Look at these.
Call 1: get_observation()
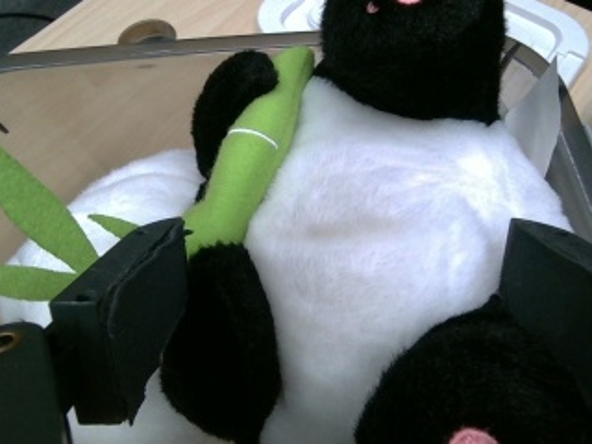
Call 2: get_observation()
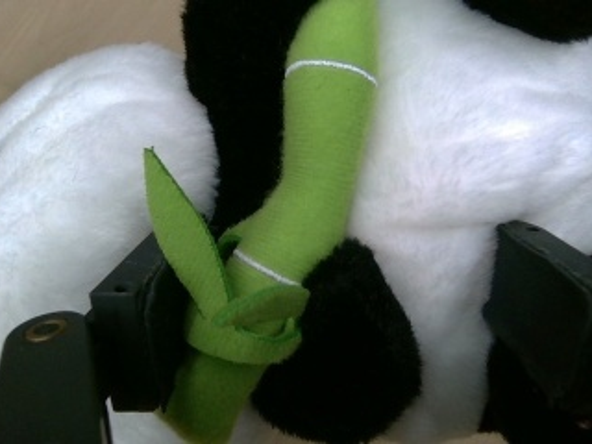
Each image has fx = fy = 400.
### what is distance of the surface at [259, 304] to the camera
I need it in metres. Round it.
about 0.07 m

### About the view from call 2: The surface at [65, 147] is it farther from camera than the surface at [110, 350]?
yes

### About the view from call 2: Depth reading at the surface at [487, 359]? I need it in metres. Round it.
about 0.09 m

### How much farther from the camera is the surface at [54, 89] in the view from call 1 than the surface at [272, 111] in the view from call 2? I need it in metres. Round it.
0.07 m

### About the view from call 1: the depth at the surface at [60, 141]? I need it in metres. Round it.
about 0.20 m

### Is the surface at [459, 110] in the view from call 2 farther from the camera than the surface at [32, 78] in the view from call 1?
no

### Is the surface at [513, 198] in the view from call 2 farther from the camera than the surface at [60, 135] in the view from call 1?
no

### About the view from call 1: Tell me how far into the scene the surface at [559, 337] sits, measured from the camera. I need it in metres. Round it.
about 0.07 m

